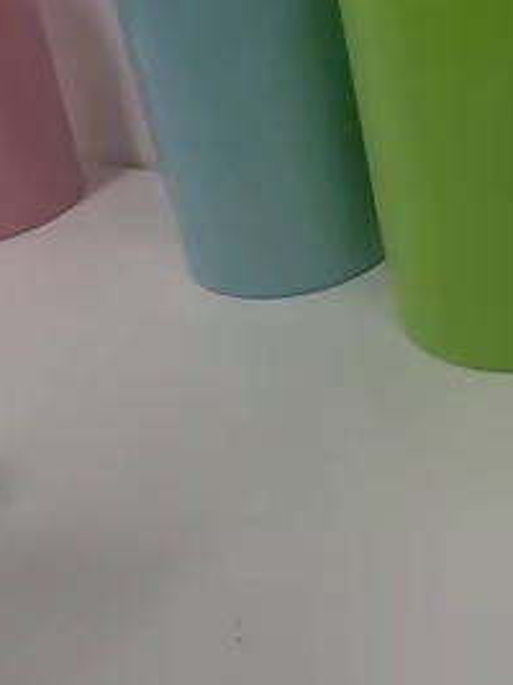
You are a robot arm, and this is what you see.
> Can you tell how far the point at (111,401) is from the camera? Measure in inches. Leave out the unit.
22.8
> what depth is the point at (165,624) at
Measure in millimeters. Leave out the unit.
432
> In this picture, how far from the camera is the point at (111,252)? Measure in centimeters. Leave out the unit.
74.5
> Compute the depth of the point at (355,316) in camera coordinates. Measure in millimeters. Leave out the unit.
605
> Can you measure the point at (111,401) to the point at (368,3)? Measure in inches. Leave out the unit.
10.4
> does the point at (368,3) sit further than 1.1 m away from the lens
No.
